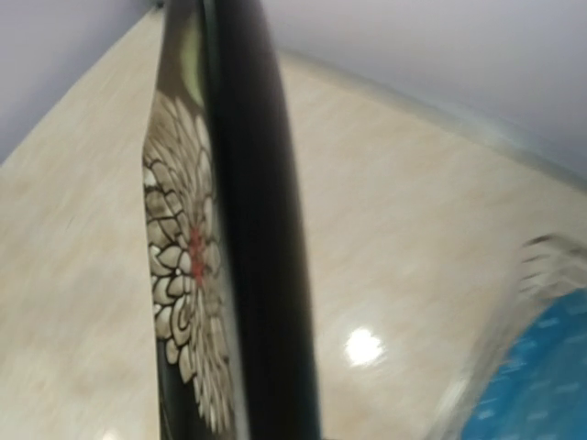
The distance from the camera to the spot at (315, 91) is 61.9 cm.
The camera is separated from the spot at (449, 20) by 45.7 cm.
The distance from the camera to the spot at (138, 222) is 59.7 cm.
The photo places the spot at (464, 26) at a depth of 45.0 cm.
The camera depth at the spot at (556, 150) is 49.4 cm.
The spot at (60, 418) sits 50.0 cm from the camera.
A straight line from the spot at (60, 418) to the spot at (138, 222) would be 26.5 cm long.
